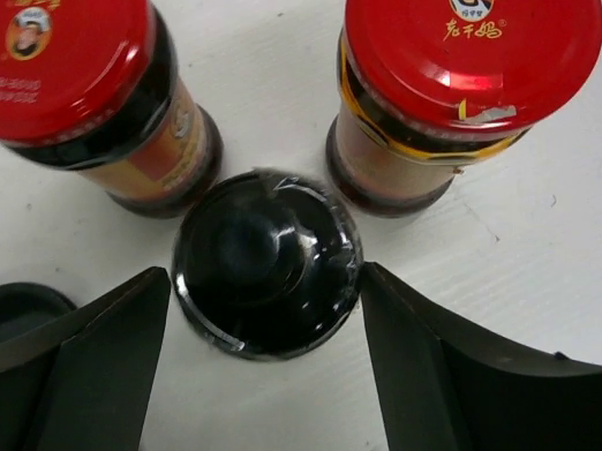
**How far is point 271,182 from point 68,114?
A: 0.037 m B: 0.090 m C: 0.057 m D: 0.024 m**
C

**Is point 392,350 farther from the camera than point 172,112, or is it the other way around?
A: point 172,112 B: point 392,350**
A

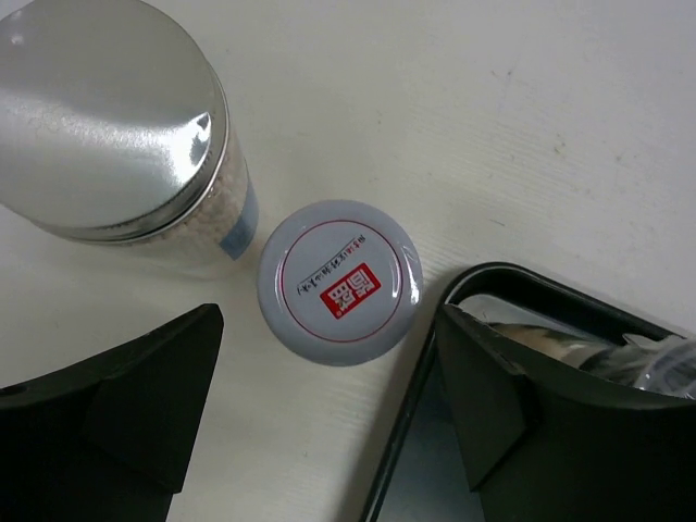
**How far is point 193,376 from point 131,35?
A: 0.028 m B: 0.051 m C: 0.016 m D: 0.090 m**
D

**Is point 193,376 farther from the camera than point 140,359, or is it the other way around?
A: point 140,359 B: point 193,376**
B

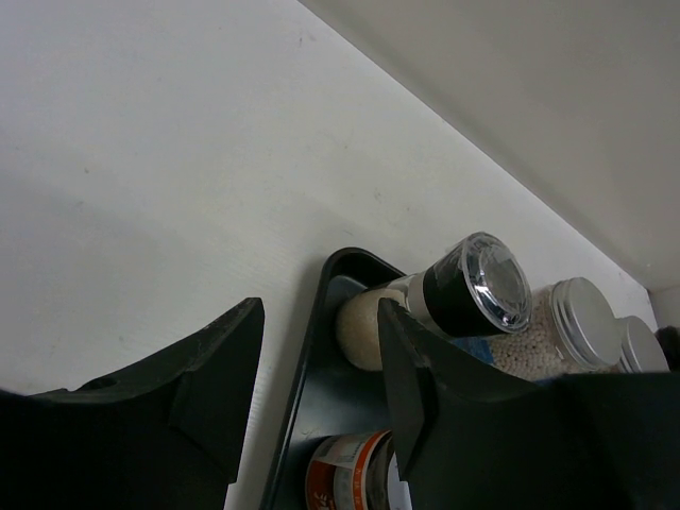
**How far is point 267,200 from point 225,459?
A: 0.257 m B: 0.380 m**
A

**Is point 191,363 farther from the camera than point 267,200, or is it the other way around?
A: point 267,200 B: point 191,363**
A

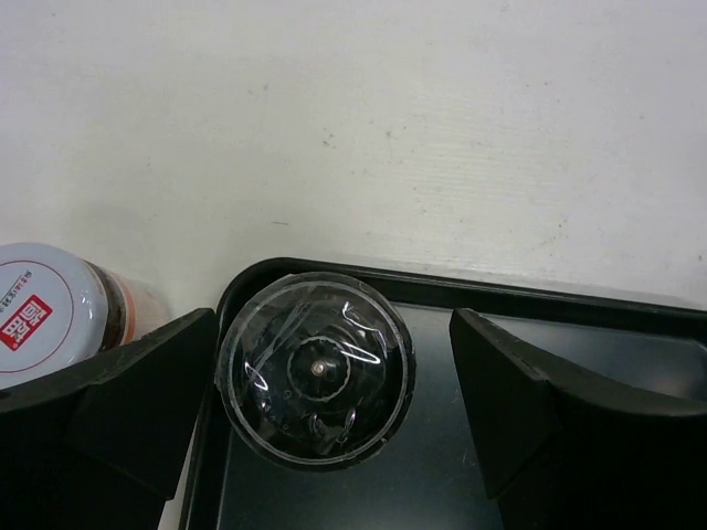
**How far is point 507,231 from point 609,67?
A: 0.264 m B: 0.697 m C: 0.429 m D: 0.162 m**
D

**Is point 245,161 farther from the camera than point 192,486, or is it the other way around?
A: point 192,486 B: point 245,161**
B

